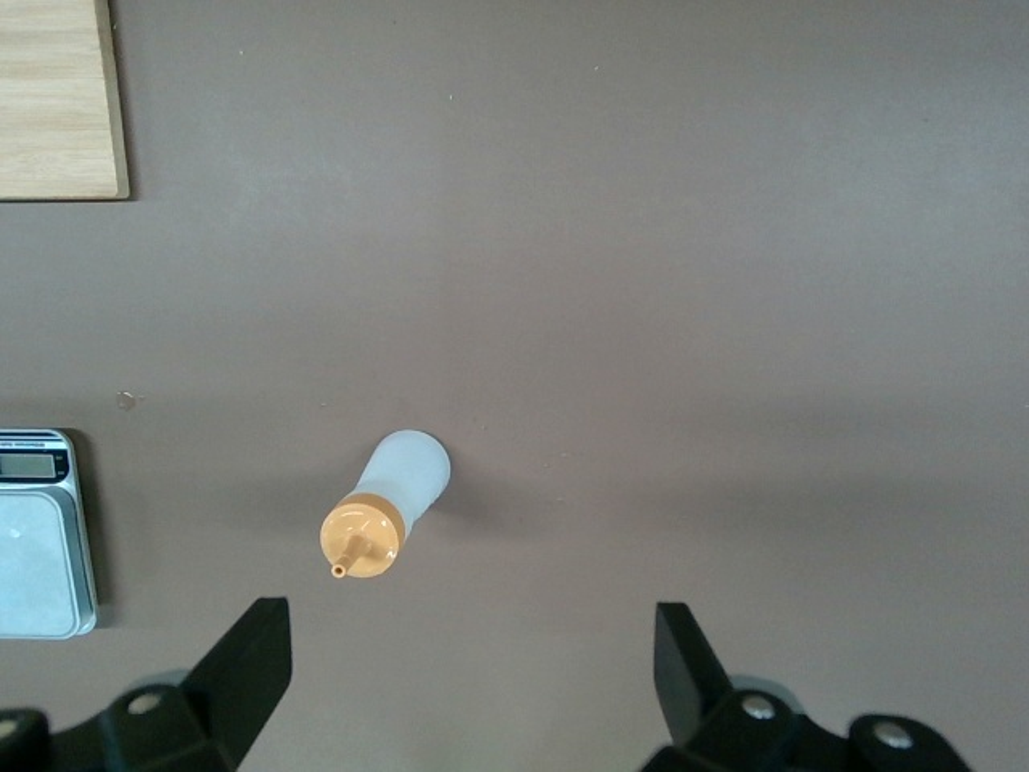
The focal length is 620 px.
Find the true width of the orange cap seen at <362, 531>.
55 millimetres
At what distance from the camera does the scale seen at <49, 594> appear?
567 millimetres
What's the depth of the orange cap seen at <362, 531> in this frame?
402 millimetres
